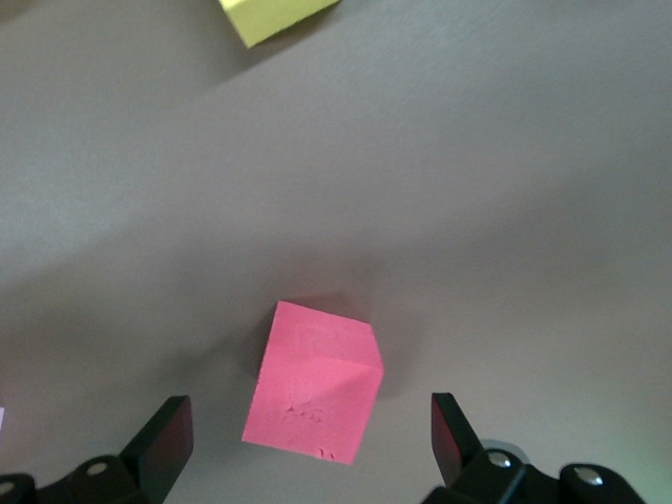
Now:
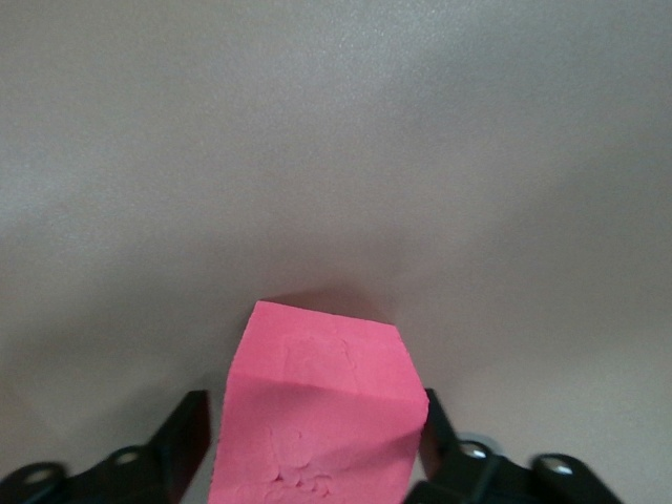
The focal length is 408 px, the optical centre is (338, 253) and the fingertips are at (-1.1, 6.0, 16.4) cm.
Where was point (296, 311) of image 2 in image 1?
[305, 309]
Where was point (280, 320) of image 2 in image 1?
[295, 314]
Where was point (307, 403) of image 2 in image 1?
[311, 365]
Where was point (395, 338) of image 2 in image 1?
[368, 332]
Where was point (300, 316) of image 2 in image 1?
[308, 313]
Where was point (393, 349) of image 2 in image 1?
[366, 338]
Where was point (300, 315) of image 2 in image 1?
[308, 312]
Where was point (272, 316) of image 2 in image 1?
[290, 311]
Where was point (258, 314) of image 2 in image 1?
[281, 309]
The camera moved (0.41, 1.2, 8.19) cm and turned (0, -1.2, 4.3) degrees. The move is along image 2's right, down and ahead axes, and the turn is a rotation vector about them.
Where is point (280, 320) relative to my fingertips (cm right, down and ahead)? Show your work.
Match in image 1: (295, 314)
Lens distortion: small
Corrected for the turn = (295, 314) rotated by (0, 1.2, -4.3) degrees = (308, 317)
Disparity in x = 308 − 280 = 28 px
Pixels from centre = 308 − 338 = -30 px
Depth = (focal length × move right − pixels from centre × move ahead) / disparity = (408 × 0.41 − (-30) × 8.19) / 28 = (167.28 − (-245.7)) / 28 = 412.98 / 28 = 14.7 cm
Right of the camera = (x − centre x) × depth / focal length = (280 − 338) × 14.7 / 408 = -2.1 cm
Down from the camera = (y − centre y) × depth / focal length = (320 − 253) × 14.7 / 408 = 2.4 cm
From the fingertips = (right, down, depth) − fingertips = (-2.1, 2.4, 14.7) − (-1.1, 6.0, 16.4) = (-1.0, -3.6, -1.7) cm
Is that point where the fingertips would close? no
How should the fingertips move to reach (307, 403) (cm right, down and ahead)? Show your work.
Match in image 1: (311, 365)
Lens distortion: small
Corrected for the turn = (311, 365) rotated by (0, 1.2, -4.3) degrees = (328, 366)
Disparity in y = 366 − 403 = -37 px
Pixels from centre = 366 − 253 = 113 px
Depth = (focal length × move down − pixels from centre × move ahead) / disparity = (408 × 1.2 − 113 × 8.19) / (-37) = (489.6 − 925.47) / (-37) = -435.87 / (-37) = 11.8 cm
Right of the camera = (x − centre x) × depth / focal length = (307 − 338) × 11.8 / 408 = -0.9 cm
Down from the camera = (y − centre y) × depth / focal length = (403 − 253) × 11.8 / 408 = 4.3 cm
From the fingertips = (right, down, depth) − fingertips = (-0.9, 4.3, 11.8) − (-1.1, 6.0, 16.4) = (0.2, -1.7, -4.6) cm
Is that point where the fingertips would close? no
